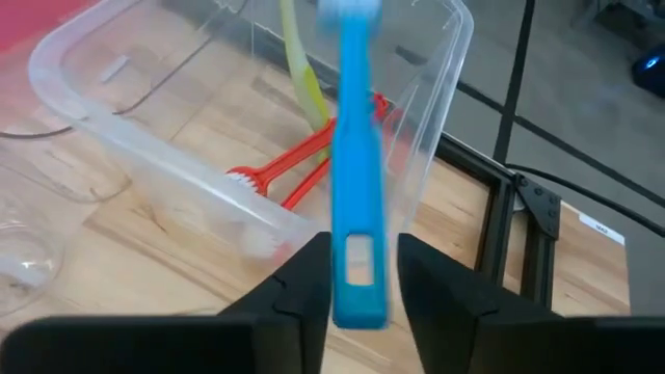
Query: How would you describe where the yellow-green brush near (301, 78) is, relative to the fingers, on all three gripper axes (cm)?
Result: Left by 3.7 centimetres, up by 4.2 centimetres, forward by 20.4 centimetres
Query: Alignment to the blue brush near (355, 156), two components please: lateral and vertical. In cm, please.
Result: Left by 0.3 centimetres, up by 2.6 centimetres
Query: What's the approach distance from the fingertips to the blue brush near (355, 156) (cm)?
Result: 1.4 centimetres
